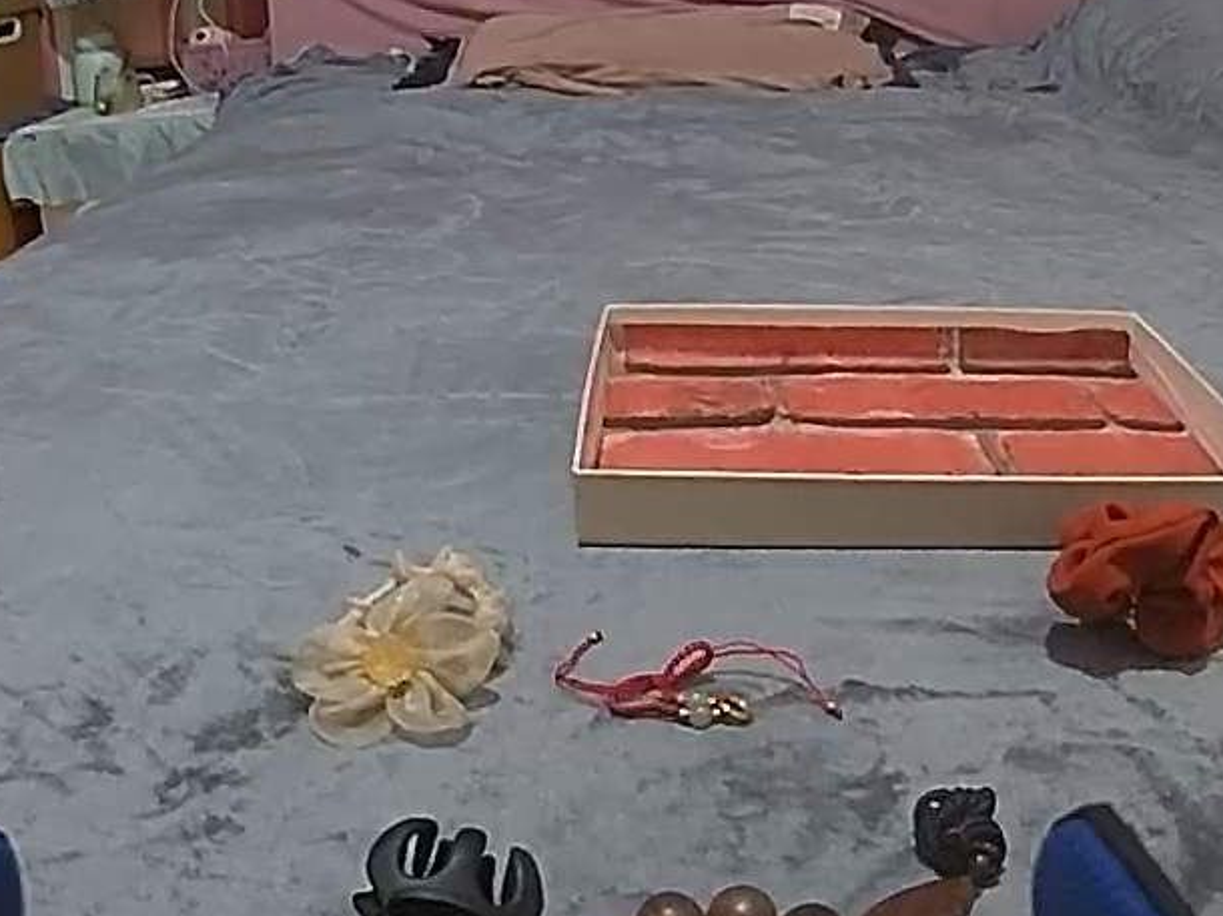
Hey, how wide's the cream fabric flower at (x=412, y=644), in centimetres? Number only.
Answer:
8.5
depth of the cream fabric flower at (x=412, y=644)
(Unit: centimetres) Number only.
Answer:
43.1
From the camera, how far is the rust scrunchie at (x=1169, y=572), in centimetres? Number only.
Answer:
40.0
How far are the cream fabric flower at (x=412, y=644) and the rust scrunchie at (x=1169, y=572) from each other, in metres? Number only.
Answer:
0.275
